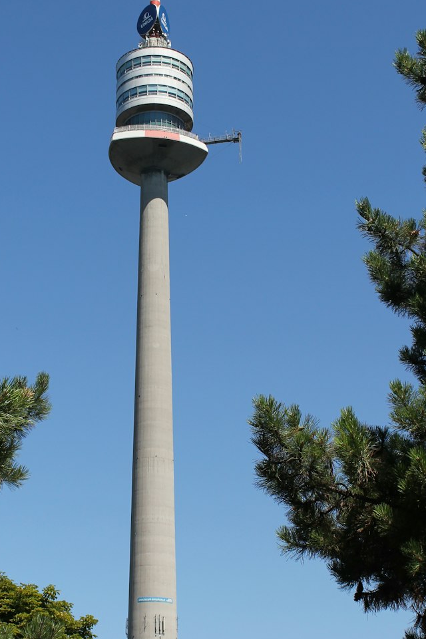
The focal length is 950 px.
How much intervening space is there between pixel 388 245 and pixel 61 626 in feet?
24.7

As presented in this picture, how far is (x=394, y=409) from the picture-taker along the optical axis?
1277 cm

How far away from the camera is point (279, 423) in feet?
41.4

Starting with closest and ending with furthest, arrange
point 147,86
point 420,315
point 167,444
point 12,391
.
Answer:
point 12,391 < point 420,315 < point 167,444 < point 147,86

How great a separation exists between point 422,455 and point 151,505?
5128 centimetres

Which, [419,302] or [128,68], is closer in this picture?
[419,302]

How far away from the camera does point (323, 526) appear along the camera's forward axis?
12821mm

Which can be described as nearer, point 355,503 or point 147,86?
point 355,503

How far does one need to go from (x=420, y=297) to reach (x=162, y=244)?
57.1m

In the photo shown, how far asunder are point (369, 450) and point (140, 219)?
200ft

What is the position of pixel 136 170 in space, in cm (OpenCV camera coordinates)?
(-621, -1200, 7660)

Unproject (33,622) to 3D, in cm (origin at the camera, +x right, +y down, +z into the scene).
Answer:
(-246, 417, 1296)

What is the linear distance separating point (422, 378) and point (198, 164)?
2561 inches

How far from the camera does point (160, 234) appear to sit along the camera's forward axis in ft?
232

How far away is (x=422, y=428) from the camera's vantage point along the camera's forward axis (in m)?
12.7

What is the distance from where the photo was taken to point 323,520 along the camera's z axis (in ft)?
42.2

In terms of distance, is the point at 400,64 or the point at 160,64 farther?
the point at 160,64

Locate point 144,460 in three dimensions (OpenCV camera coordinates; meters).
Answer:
(-4.58, 9.39, 62.96)

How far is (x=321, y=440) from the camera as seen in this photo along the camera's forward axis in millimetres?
12635

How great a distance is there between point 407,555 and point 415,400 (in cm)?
216

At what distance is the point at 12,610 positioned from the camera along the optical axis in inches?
1410

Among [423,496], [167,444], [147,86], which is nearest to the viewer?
[423,496]

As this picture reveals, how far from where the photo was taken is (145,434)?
63.7 meters
